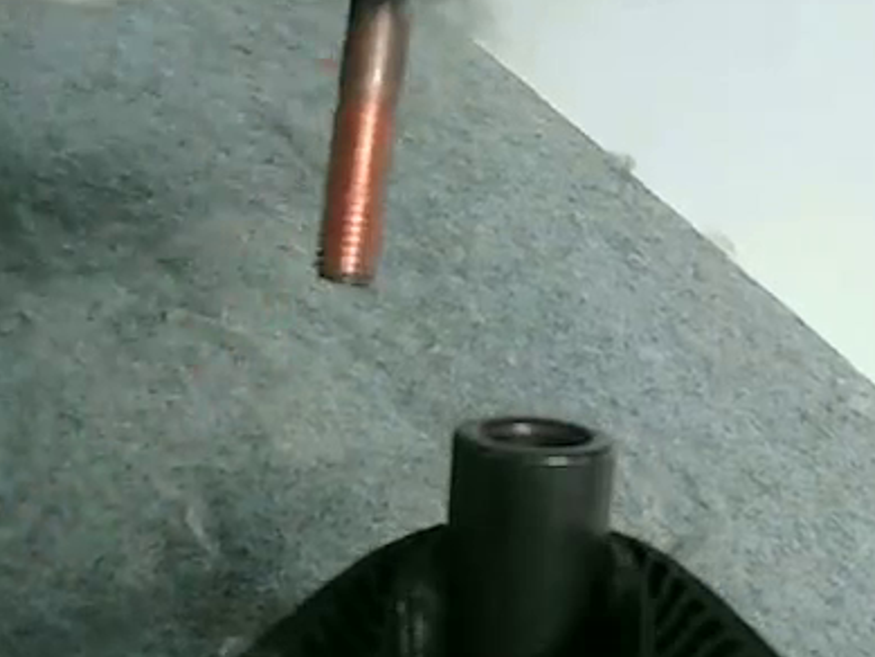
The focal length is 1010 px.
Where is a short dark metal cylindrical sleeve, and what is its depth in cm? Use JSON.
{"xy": [531, 482], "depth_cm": 12.0}
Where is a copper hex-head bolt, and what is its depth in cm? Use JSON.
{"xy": [376, 39], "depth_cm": 14.8}
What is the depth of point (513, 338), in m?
0.347
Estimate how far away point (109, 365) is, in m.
0.253
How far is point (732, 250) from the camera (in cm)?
48.1
